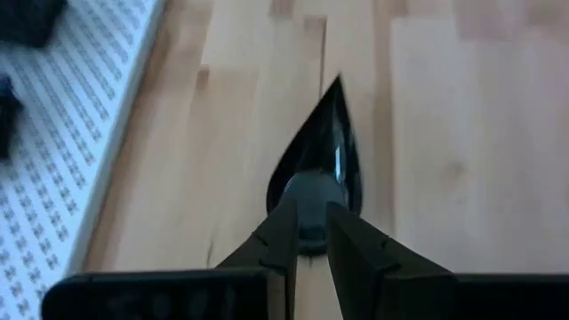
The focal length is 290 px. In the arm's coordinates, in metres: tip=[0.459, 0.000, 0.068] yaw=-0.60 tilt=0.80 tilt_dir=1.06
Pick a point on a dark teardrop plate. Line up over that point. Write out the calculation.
Dark teardrop plate: at (316, 178)
Going straight down, the gripper lands at: (314, 234)
Offset right in the image ≈ 0.002 m
Offset up in the image ≈ 0.027 m
Image right, in the arm's axes = (cos(yaw), sin(yaw)) = (cos(-0.60), sin(-0.60)) = (0.825, -0.565)
Image up, in the arm's axes = (-sin(yaw), cos(yaw)) = (0.565, 0.825)
Move = offset right × image right + offset up × image up = 0.002 × (0.825, -0.565) + 0.027 × (0.565, 0.825) = (0.017, 0.021) m
Goal = tip + move = (0.459, 0.000) + (0.017, 0.021) = (0.476, 0.021) m
Distance to move = √(0.017² + 0.021²) = 0.027 m
Lined up to begin with (within 0.02 m)? 0.027 ≥ 0.02, so no
